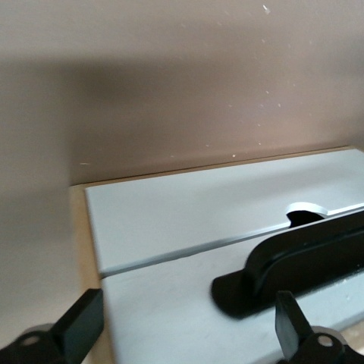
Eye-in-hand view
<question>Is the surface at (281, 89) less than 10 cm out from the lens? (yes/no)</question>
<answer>no</answer>
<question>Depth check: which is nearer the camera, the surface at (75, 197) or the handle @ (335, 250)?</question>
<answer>handle @ (335, 250)</answer>
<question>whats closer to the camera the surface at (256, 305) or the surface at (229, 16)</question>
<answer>surface at (256, 305)</answer>
